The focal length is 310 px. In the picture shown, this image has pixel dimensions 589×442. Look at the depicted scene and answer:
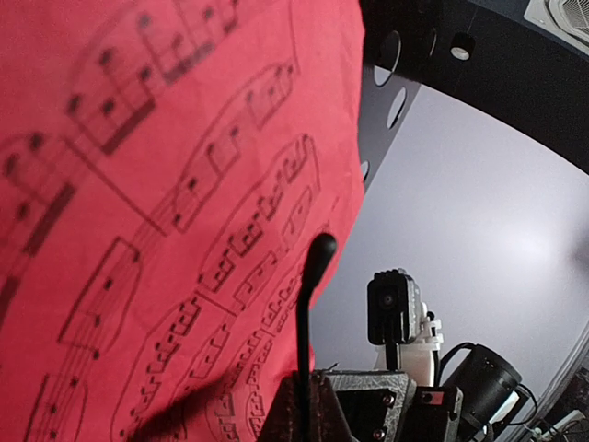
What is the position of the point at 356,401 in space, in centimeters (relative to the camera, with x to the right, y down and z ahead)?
(3.1, 9.9, 15.9)

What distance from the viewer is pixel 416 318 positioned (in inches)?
7.75

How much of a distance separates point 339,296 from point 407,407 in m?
0.541

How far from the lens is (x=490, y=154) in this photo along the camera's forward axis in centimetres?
58.8

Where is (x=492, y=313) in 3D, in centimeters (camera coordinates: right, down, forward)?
(41.8, 18.3, 57.8)

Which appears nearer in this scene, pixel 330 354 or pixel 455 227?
pixel 455 227

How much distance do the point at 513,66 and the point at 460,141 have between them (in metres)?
1.707

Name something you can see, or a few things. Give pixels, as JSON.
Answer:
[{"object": "thin black page-holder rod", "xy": [304, 314]}, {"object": "red sheet", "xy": [167, 184]}]

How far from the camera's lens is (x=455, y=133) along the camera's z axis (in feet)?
2.019

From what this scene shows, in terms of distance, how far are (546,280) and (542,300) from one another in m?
0.046

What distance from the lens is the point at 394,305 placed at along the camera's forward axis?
7.92 inches

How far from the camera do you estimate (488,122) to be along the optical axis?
0.589m

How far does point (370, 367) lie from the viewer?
66.4 cm

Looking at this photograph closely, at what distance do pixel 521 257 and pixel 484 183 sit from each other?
0.183 metres

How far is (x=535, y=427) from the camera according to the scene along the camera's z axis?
1.631ft

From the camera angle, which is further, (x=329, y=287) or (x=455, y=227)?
(x=329, y=287)

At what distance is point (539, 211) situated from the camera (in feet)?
1.794

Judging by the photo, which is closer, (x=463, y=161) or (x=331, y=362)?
(x=463, y=161)
